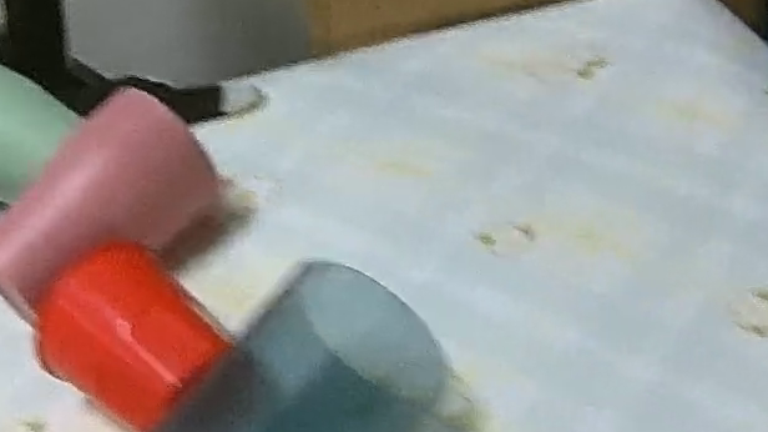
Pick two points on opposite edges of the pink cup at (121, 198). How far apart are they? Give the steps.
True span ~ 10.8 cm
Endpoints: (6, 300), (194, 135)
Apparent span = sqrt((194 - 6)**2 + (300 - 135)**2) = 250 px
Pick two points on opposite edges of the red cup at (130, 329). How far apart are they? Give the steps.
True span ~ 5.5 cm
Endpoints: (74, 386), (177, 283)
Apparent span = sqrt((177 - 74)**2 + (386 - 283)**2) = 146 px
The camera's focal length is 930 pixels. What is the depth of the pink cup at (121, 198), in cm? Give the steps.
Depth = focal length * true span / apparent span = 930 * 10.8 / 250 = 40.2 cm
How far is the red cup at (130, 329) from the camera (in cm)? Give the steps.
Depth = focal length * true span / apparent span = 930 * 5.5 / 146 = 35.0 cm
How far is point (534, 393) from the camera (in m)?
0.336
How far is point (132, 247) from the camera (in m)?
0.357
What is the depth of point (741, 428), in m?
0.300
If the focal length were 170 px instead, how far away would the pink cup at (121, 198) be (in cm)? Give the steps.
Depth = focal length * true span / apparent span = 170 * 10.8 / 250 = 7.3 cm
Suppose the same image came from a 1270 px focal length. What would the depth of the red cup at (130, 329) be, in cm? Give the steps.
Depth = focal length * true span / apparent span = 1270 * 5.5 / 146 = 47.8 cm
